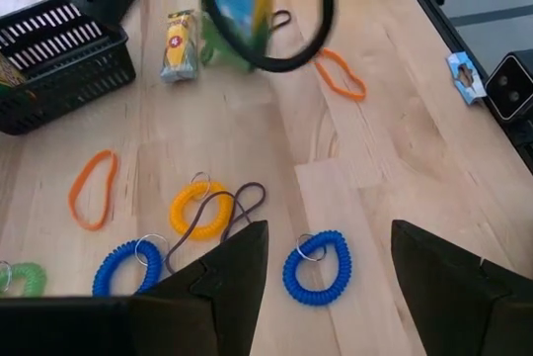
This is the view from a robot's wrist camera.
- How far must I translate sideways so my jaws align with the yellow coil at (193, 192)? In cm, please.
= 10.3 left
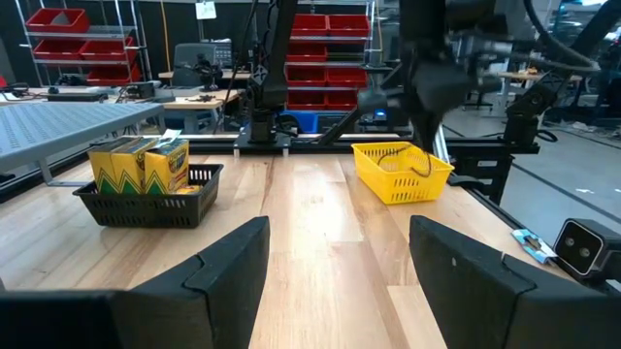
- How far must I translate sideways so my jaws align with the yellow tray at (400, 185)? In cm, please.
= 11.5 right
